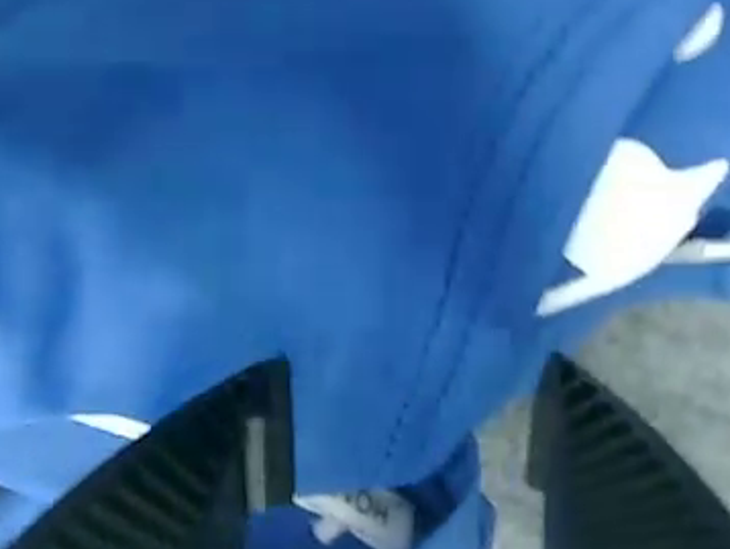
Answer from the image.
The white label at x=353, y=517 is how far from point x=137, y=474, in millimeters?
approx. 58 millimeters
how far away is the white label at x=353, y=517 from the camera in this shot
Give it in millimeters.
approx. 156 millimeters
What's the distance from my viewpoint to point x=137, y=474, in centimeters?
approx. 10.5 centimeters
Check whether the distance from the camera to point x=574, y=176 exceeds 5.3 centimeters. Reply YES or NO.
YES
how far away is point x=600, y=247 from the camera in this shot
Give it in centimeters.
approx. 13.6 centimeters
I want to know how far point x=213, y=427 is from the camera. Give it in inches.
approx. 4.6 inches
